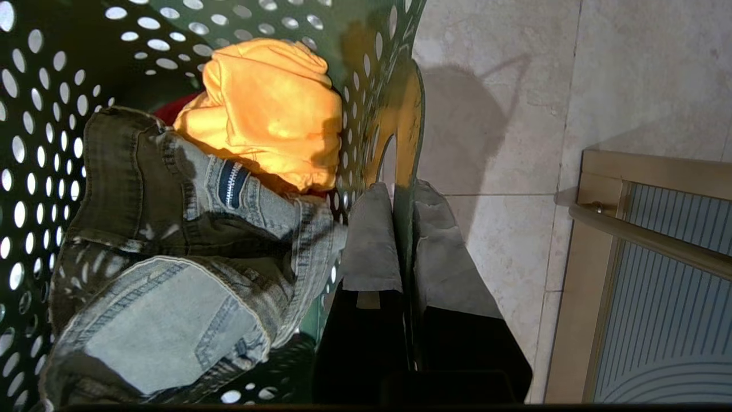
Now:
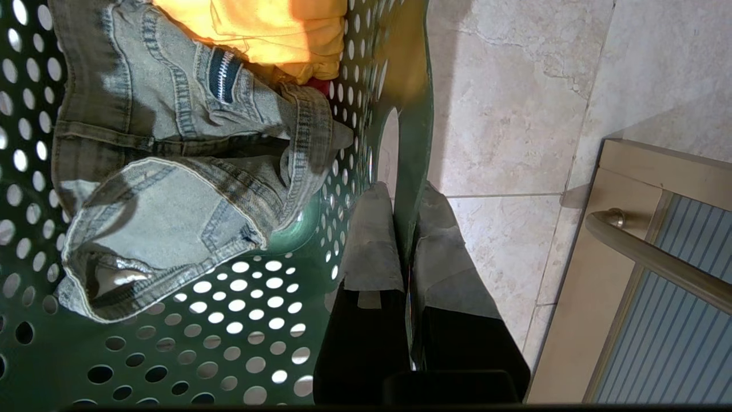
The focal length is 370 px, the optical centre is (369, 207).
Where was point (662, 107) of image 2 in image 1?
[629, 125]
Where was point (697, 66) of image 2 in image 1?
[653, 94]
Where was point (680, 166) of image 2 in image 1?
[630, 161]
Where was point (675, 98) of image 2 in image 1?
[639, 118]
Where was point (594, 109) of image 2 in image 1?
[571, 127]
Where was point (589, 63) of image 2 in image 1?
[562, 95]
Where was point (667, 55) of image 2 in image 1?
[625, 87]
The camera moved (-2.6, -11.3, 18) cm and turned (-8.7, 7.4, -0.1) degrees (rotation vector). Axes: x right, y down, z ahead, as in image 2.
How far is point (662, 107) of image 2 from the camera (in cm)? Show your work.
In image 1: (629, 125)
Lens distortion: small
Without the rotation = (629, 125) rotated by (8.7, -7.4, 0.1) degrees = (573, 73)
Disparity in x = 573 - 662 = -89 px
Pixels from centre = 573 - 369 = 204 px
Depth = (focal length · move right - pixels from centre · move ahead) / disparity = (370 · (-2.6) - 204 · 18) / (-89) = (-962 - 3672) / (-89) = -4634 / (-89) = 52.1 cm
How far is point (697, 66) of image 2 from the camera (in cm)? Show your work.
In image 1: (653, 94)
Lens distortion: small
Without the rotation = (653, 94) rotated by (8.7, -7.4, 0.1) degrees = (597, 43)
Disparity in x = 597 - 697 = -100 px
Pixels from centre = 597 - 369 = 228 px
Depth = (focal length · move right - pixels from centre · move ahead) / disparity = (370 · (-2.6) - 228 · 18) / (-100) = (-962 - 4104) / (-100) = -5066 / (-100) = 50.7 cm
